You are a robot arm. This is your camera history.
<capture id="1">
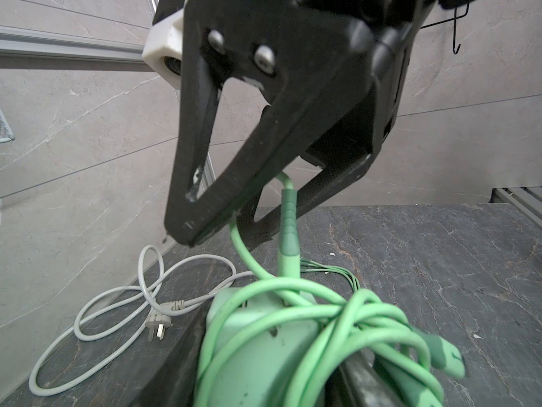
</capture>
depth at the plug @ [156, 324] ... 338 mm.
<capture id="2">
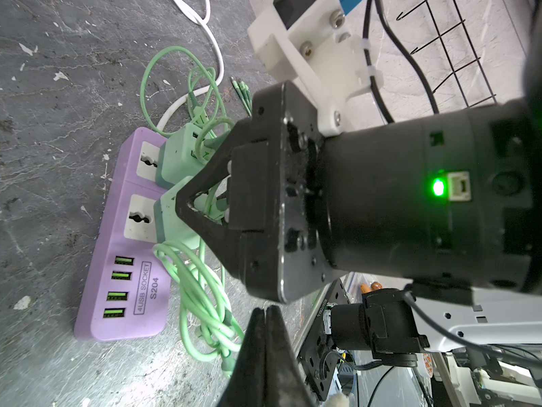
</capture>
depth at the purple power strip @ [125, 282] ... 159 mm.
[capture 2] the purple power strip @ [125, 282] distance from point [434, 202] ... 183 mm.
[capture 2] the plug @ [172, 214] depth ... 158 mm.
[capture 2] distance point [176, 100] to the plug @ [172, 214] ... 178 mm.
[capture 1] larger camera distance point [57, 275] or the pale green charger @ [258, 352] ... Point [57, 275].
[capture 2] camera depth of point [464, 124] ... 66 mm.
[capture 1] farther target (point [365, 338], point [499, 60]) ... Point [499, 60].
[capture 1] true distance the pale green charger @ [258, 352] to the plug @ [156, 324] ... 338 mm.
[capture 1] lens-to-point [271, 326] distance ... 68 mm.
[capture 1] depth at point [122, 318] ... 386 mm.
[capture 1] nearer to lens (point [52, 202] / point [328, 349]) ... Point [328, 349].
